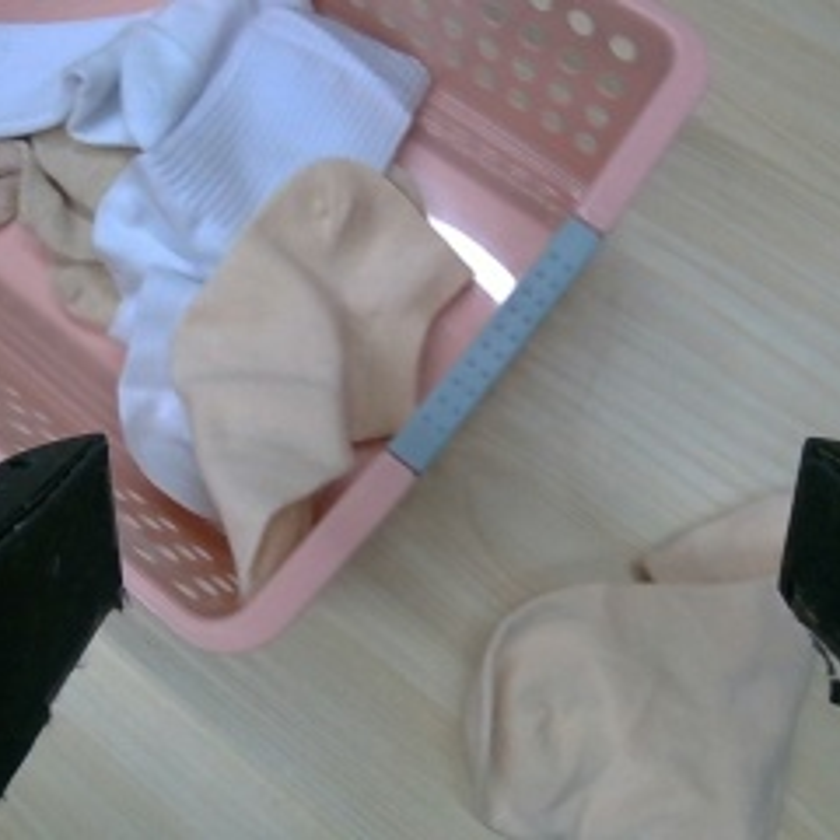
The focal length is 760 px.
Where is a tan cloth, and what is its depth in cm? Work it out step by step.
Pixel: (299, 337)
Opposite edges: (203, 288), (372, 435)
Size in pixels = √((372 − 203)² + (435 − 288)²) = 224 px
True size ≈ 7.4 cm
Distance from the camera = focal length × true size ÷ size in pixels = 760 × 7.4 ÷ 224 = 25.1 cm
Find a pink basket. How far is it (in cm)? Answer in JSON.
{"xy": [568, 78], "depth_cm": 24.7}
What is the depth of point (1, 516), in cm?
7.1
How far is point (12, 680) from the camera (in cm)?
7.0
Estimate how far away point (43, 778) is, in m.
0.255
